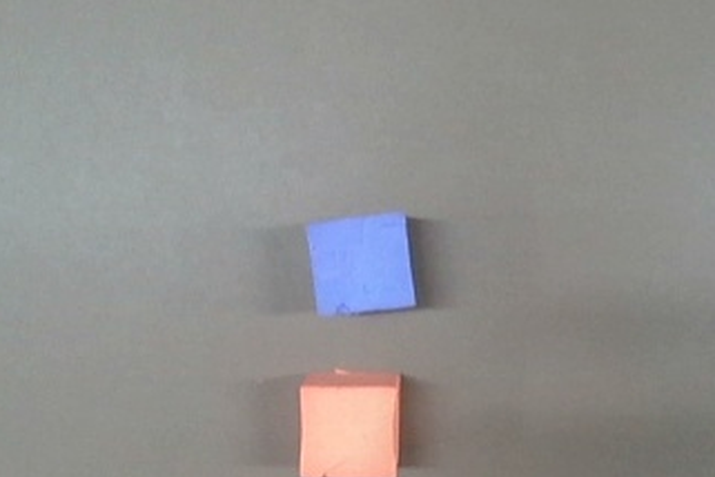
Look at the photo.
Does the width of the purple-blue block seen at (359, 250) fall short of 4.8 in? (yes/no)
Yes.
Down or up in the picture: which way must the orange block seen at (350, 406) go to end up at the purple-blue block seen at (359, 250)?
Up.
